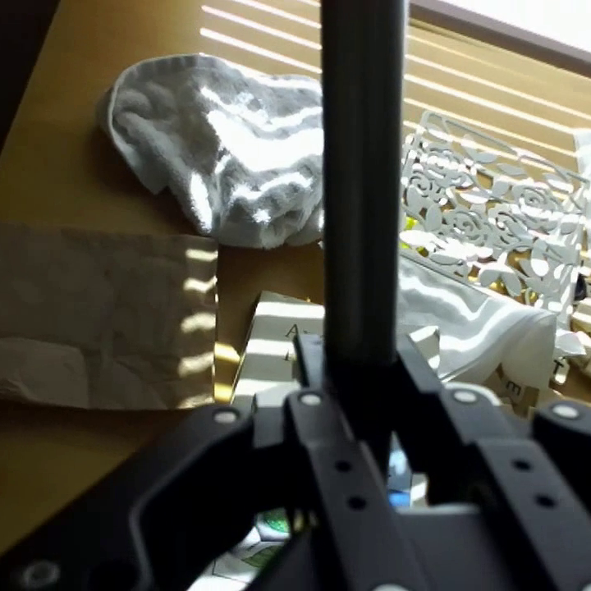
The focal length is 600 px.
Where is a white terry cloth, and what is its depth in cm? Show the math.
Location: (209, 124)
Edges: (208, 236), (210, 57)
Apparent size = sqrt((210 - 208)^2 + (236 - 57)^2) = 179 px
Actual size ≈ 14.0 cm
Distance = focal length * actual size / apparent size = 600 * 14.0 / 179 = 46.9 cm
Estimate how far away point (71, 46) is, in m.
0.50
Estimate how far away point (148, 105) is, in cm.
45.9
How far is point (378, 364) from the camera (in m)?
0.15
